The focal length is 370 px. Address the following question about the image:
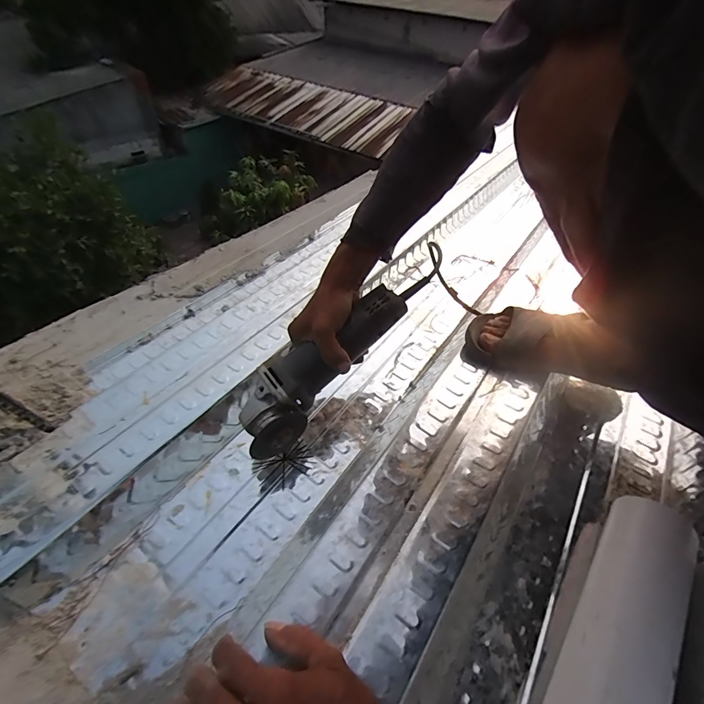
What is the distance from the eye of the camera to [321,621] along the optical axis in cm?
32.6

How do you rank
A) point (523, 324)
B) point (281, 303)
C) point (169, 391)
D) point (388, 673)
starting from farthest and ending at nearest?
point (281, 303) > point (523, 324) > point (169, 391) > point (388, 673)

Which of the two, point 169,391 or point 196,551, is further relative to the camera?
point 169,391

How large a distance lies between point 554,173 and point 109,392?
53.3 cm

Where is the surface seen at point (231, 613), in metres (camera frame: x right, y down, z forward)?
(-0.118, 0.256, 0.362)

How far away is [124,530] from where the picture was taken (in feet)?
1.315

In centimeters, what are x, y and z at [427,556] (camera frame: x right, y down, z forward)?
(7.5, 20.3, 36.7)

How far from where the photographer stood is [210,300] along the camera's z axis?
681 millimetres

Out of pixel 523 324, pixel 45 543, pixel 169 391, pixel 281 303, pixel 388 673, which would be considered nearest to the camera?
pixel 388 673

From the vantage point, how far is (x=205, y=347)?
0.538 meters

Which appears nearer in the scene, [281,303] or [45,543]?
[45,543]

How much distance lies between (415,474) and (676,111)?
0.368 m

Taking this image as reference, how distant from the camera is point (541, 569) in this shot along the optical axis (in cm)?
40.3

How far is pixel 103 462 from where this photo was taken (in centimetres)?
40.5

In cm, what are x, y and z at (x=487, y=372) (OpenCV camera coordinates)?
(19.8, 3.0, 54.1)

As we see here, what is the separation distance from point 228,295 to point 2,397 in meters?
0.369

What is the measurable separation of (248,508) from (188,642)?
0.127 metres

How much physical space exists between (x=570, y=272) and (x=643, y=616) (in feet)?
1.900

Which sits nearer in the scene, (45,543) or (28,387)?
(45,543)

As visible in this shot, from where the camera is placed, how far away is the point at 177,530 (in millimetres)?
407

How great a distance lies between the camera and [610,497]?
1.499 ft

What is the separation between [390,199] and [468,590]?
438mm

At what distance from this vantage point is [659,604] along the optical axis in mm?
331
